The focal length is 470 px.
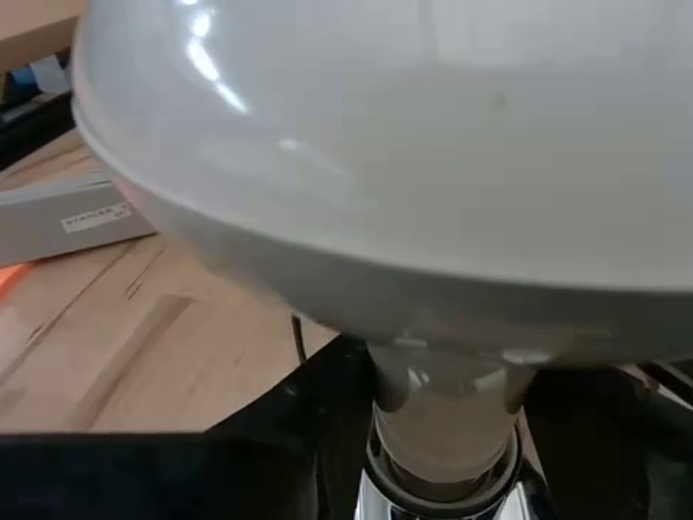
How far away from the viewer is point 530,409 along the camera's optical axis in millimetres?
88

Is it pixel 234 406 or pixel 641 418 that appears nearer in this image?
pixel 641 418

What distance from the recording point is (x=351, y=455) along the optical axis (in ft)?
0.251

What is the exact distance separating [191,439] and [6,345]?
23.9 cm

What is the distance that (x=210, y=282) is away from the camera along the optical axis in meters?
0.258

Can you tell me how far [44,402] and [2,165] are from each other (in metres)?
0.224

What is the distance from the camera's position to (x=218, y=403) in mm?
200

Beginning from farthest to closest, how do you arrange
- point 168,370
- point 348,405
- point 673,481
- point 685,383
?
point 168,370 > point 685,383 > point 348,405 > point 673,481

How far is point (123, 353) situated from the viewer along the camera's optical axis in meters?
0.222

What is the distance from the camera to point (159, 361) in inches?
8.57

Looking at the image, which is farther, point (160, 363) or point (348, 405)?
point (160, 363)

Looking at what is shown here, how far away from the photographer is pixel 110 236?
11.22 inches

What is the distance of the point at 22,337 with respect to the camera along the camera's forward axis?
9.12 inches

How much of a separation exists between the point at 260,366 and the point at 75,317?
9.9 centimetres

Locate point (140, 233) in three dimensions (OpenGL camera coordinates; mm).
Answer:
(-121, 16, -289)

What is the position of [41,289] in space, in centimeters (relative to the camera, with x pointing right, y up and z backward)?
(-15.8, -1.5, -25.8)

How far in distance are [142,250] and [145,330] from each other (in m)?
0.066

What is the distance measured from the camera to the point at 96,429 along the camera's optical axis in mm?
193

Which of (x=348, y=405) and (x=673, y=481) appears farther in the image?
(x=348, y=405)

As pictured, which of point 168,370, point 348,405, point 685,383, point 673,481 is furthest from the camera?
point 168,370

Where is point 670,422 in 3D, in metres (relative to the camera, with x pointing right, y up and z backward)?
(0.043, -0.022, -0.058)

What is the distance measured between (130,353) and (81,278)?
0.226 ft
